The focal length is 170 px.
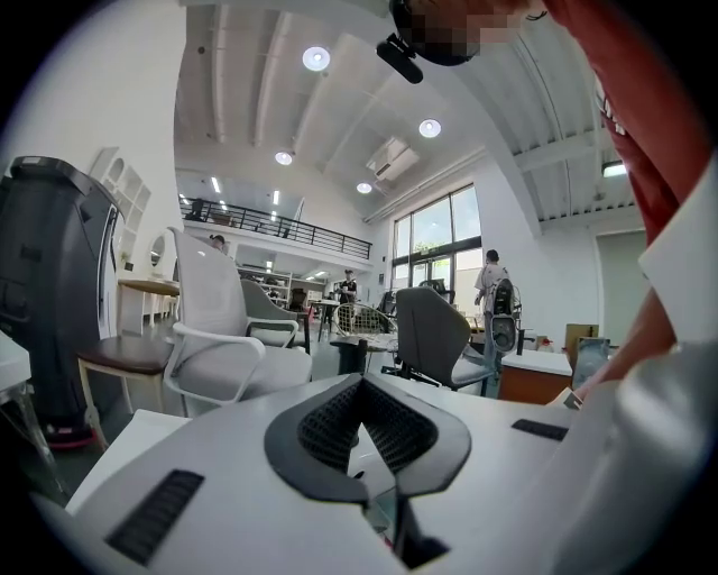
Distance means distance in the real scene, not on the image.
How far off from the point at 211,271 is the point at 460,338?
102.9 cm

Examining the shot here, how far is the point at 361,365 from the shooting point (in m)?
0.235

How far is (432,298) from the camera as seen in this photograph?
0.663m

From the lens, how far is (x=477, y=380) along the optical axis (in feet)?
2.156

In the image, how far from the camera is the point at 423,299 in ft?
2.297

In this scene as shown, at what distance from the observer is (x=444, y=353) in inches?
24.66

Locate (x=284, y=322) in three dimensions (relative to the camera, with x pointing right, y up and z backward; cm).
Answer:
(-40.7, -17.3, -86.6)

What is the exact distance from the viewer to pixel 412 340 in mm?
784

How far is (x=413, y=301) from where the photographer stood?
2.486ft

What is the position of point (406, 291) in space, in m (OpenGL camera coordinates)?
(0.230, -0.002, -0.799)

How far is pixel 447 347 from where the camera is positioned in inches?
24.47

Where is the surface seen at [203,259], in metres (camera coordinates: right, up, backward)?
(-0.596, 0.120, -0.506)

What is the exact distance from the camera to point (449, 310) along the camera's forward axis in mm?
620
